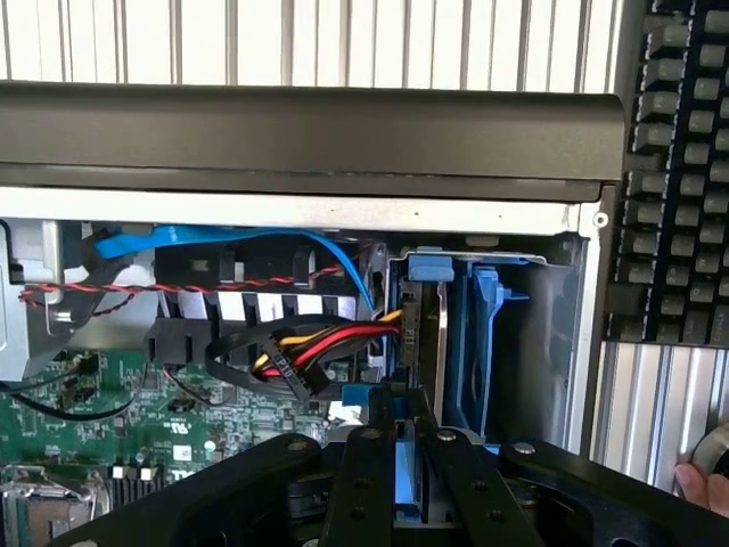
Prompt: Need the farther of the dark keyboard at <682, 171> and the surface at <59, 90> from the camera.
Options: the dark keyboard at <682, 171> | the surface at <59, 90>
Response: the dark keyboard at <682, 171>

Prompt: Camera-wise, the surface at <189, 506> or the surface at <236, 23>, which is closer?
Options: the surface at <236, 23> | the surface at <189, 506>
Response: the surface at <189, 506>

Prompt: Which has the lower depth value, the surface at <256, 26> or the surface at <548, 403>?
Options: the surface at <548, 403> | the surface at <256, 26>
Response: the surface at <548, 403>

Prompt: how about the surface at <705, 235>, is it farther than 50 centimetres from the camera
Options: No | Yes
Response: No

